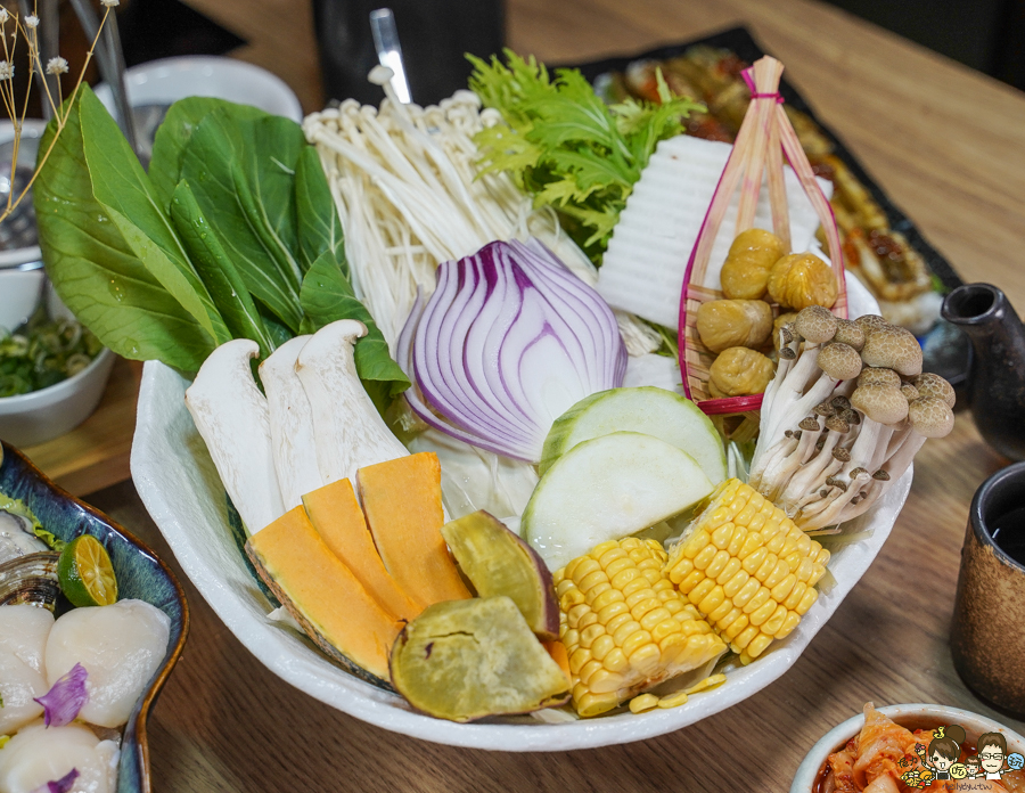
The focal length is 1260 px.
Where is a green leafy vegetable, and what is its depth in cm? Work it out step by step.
Position in the image: (198, 237)
Endpoints: (44, 172), (407, 381)
Size in pixels = √((407 - 44)² + (381 - 172)²) = 419 px
True size ≈ 16.2 cm
Depth = focal length · true size / size in pixels = 1260 · 16.2 / 419 = 48.7 cm
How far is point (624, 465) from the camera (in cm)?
41.9
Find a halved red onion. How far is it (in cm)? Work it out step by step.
Position in the image: (508, 348)
Endpoints: (408, 400), (601, 300)
Size in pixels = √((601 - 408)² + (400 - 300)²) = 217 px
True size ≈ 8.4 cm
Depth = focal length · true size / size in pixels = 1260 · 8.4 / 217 = 48.8 cm
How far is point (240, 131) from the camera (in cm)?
53.8
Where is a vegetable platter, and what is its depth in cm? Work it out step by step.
Position in the image: (493, 400)
Endpoints: (42, 236), (883, 537)
Size in pixels = √((883 - 42)² + (537 - 236)²) = 893 px
True size ≈ 32.0 cm
Depth = focal length · true size / size in pixels = 1260 · 32.0 / 893 = 45.2 cm
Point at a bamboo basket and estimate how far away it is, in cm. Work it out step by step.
Position in the image: (749, 179)
Endpoints: (708, 415), (780, 63)
Size in pixels = √((780 - 708)² + (415 - 63)²) = 359 px
True size ≈ 14.3 cm
Depth = focal length · true size / size in pixels = 1260 · 14.3 / 359 = 50.2 cm
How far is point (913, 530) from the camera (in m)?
0.504
